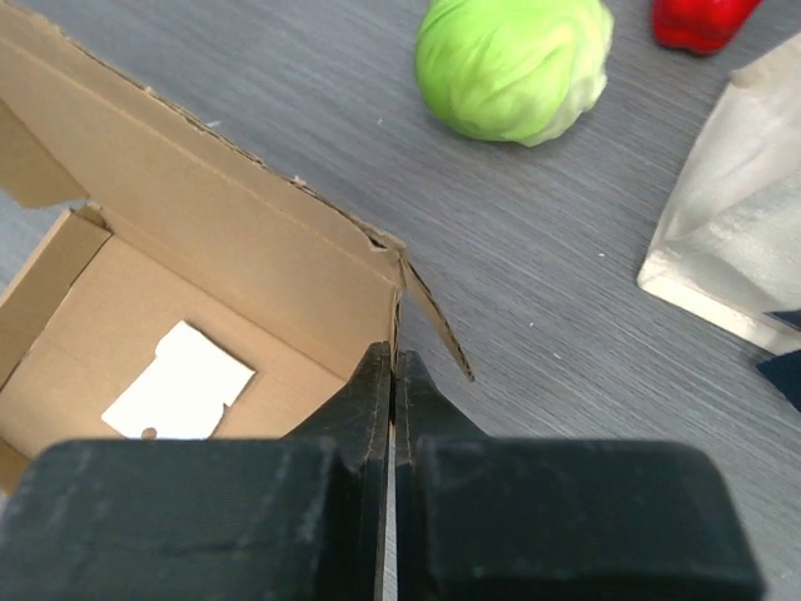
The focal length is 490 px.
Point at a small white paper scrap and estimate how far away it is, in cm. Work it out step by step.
Location: (179, 400)
Endpoints: (144, 371), (217, 424)
Size in the image = sqrt((217 - 144)^2 + (424 - 371)^2) = 90 px
Actual size: about 4.9 cm
Distance = focal length * actual size / size in the image = 490 * 4.9 / 90 = 26.7 cm
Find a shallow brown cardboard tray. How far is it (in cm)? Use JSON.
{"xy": [209, 262], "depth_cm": 21.6}
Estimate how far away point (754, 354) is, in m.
0.26
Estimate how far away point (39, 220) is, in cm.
29.6
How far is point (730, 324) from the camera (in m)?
0.26
